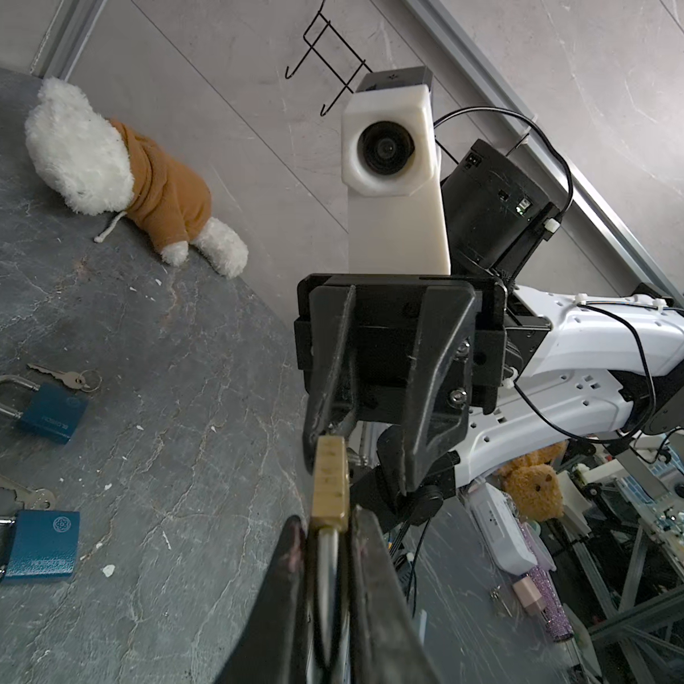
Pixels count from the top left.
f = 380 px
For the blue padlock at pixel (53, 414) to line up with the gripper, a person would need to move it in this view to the right.
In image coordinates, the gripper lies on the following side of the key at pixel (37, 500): right.
